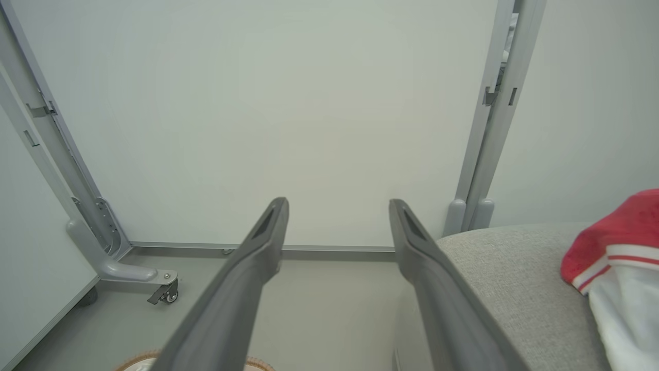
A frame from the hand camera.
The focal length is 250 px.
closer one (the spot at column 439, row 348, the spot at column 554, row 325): the spot at column 439, row 348
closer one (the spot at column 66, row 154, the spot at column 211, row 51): the spot at column 211, row 51
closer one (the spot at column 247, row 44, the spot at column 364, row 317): the spot at column 247, row 44
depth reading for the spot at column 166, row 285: 25.1 inches
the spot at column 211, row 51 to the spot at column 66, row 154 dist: 18.7 inches
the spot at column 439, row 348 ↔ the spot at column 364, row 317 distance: 24.1 inches
